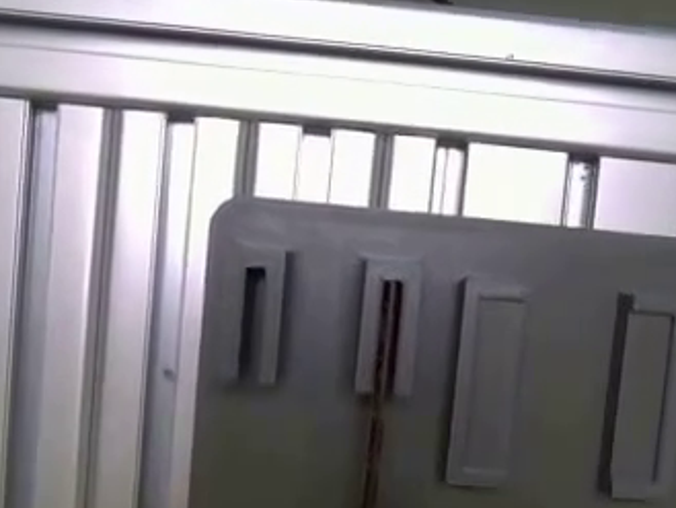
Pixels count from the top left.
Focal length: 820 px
Prompt: If you stretched a string from the surface at (x=674, y=480) straight to the surface at (x=527, y=155), how long would it be? No need to be exact.
Response: 105 mm

Prompt: Estimate the distance between the camera and the surface at (x=527, y=155). No need to be exact.
Response: 242 mm

Prompt: Tell me if the surface at (x=576, y=7) is nearer to the camera than 600 mm. (Y/N)
Response: N

Prompt: Could you tell me how far apart the surface at (x=393, y=17) and the surface at (x=116, y=103) really are? No need to be exact.
Response: 84 mm

Prompt: What's the range from the camera to the surface at (x=674, y=480)? No need to be exact.
Response: 233 mm

Prompt: Guess how far the surface at (x=426, y=188) is from the lens. No need to be exact.
Response: 241 mm

